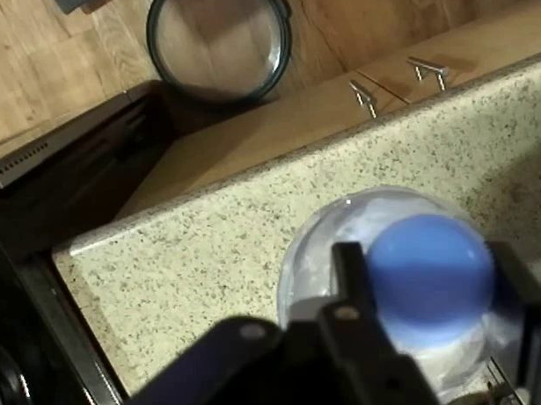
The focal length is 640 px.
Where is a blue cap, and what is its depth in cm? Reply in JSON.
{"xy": [430, 261], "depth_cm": 16.2}
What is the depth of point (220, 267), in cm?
63.5
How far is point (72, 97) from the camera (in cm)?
139.4
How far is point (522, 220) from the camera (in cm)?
64.1
